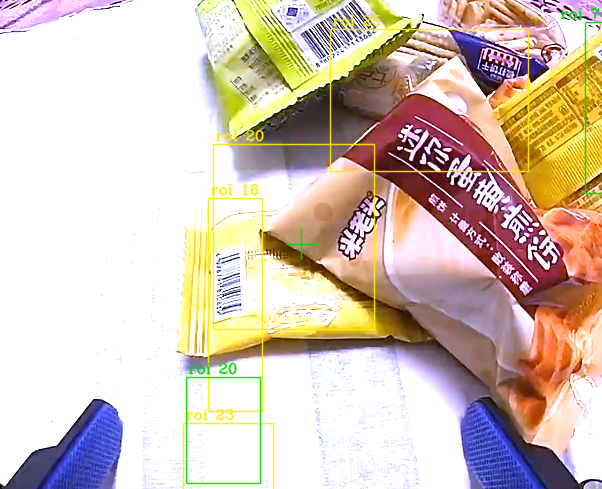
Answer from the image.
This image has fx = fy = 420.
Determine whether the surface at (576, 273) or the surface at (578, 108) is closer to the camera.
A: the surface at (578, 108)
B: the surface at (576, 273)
B

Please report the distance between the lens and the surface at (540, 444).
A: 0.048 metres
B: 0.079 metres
B

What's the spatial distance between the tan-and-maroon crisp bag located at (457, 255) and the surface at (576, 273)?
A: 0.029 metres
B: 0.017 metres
A

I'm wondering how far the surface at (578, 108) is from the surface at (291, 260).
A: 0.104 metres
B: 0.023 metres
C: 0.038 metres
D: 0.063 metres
A

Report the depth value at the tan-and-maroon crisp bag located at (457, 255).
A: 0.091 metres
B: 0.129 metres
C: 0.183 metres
A

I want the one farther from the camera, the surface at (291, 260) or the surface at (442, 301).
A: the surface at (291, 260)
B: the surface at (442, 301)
A

